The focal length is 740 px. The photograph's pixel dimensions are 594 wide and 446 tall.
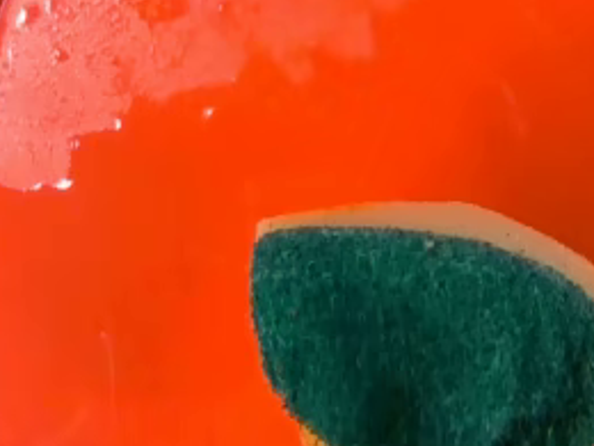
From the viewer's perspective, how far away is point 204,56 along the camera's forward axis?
0.152 meters

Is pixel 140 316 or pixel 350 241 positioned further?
pixel 140 316

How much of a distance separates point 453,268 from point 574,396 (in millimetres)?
20

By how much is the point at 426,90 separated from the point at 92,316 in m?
0.082

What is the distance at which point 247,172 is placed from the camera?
15.4 centimetres

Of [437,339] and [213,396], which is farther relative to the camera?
[213,396]

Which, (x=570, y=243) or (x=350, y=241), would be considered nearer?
(x=350, y=241)

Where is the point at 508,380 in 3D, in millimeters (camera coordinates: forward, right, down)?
(77, 23, 17)

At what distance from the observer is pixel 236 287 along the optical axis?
15.7cm

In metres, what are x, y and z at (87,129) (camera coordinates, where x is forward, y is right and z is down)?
(0.152, -0.040, -0.018)

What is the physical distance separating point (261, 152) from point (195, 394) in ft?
0.171

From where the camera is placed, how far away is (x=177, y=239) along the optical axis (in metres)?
0.155

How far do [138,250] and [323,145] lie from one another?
0.140 feet

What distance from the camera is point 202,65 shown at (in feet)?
0.498

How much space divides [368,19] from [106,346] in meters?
0.085

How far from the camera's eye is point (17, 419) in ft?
0.514

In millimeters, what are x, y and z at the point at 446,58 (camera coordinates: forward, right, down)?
(154, 32, -35)

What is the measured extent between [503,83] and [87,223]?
90 mm

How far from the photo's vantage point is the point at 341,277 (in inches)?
3.08

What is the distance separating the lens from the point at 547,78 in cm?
15.6

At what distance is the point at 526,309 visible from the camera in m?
0.078
